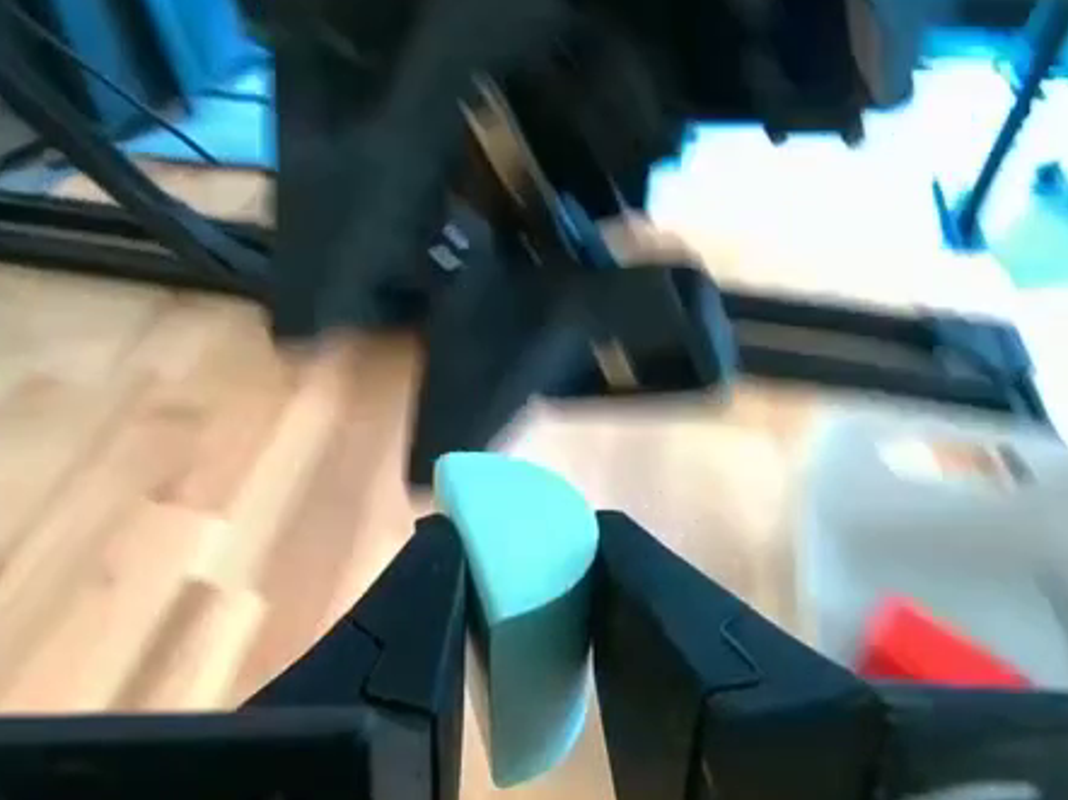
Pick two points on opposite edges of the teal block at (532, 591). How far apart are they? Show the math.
Physical size ≈ 4.0 cm
Edge pixels: (505, 454), (566, 757)
Apparent size = √((566 - 505)² + (757 - 454)²) = 309 px
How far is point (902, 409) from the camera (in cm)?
46.2
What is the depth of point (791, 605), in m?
0.368
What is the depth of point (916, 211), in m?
0.644
